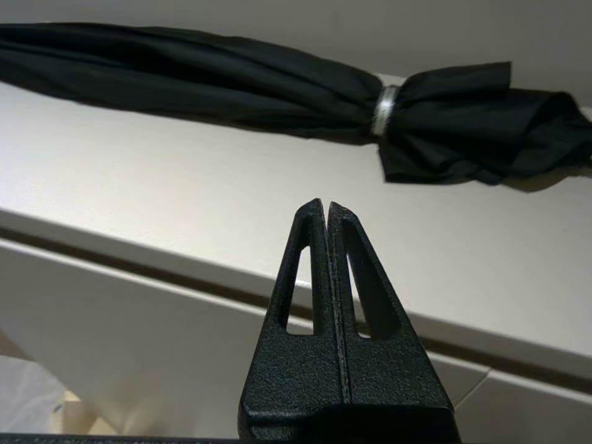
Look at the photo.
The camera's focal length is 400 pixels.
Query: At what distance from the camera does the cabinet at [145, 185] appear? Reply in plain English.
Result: The picture puts the cabinet at [145, 185] at a depth of 30.3 cm.
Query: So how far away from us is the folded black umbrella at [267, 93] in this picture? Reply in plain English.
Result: The folded black umbrella at [267, 93] sits 33.7 cm from the camera.
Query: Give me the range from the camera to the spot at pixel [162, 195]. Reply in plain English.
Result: The scene depth at the spot at pixel [162, 195] is 29.8 cm.
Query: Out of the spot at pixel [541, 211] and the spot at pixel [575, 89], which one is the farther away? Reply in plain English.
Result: Looking at the spot at pixel [541, 211] and the spot at pixel [575, 89], the one further back is the spot at pixel [575, 89].
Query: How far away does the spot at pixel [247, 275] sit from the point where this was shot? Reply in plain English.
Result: Relative to the camera, the spot at pixel [247, 275] sits at a depth of 26.3 cm.
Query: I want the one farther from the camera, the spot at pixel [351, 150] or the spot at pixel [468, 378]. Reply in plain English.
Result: Between the spot at pixel [351, 150] and the spot at pixel [468, 378], the object deeper in the scene is the spot at pixel [351, 150].
